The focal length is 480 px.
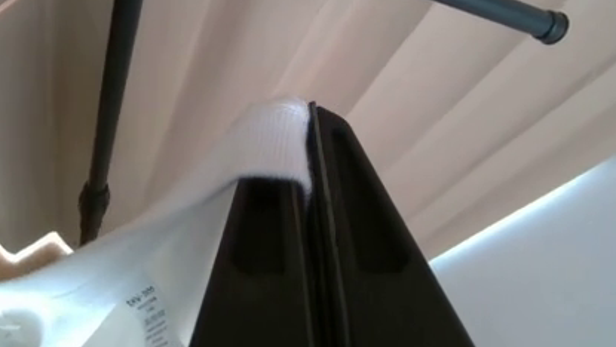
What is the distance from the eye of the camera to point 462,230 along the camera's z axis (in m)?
1.347

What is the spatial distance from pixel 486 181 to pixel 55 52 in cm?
91.6

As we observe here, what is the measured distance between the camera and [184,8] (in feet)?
2.036

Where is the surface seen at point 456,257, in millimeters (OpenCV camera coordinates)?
(430, 243, 1460)

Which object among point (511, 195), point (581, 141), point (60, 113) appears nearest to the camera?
point (60, 113)

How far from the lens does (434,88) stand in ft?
2.653

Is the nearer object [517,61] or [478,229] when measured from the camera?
[517,61]

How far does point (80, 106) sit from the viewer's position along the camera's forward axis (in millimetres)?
772

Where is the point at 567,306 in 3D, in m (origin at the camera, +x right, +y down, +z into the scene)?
(0.577, 0.295, 1.138)

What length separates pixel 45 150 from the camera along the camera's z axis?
902 millimetres

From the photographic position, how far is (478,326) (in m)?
1.356

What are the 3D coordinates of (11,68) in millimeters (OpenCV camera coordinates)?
(-451, -158, 677)

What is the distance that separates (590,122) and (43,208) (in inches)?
46.74

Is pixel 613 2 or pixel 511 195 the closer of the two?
pixel 613 2

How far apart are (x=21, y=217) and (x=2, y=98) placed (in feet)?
1.467

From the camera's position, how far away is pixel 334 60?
73.5 cm

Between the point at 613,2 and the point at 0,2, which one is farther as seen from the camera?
the point at 613,2

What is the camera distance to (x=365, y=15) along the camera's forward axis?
66.4 cm

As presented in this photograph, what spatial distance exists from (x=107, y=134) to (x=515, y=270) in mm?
1135

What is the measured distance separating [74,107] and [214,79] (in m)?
0.249

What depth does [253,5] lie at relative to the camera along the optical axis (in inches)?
24.96

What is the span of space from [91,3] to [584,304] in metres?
1.135

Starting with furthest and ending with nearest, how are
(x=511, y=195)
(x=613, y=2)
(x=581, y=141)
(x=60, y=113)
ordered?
1. (x=511, y=195)
2. (x=581, y=141)
3. (x=60, y=113)
4. (x=613, y=2)
